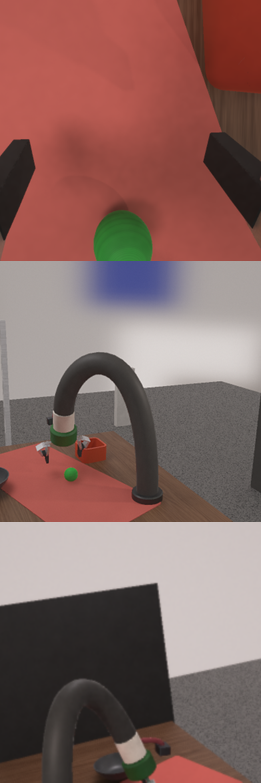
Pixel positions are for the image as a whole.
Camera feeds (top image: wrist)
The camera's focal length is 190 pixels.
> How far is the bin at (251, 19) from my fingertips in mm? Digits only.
102
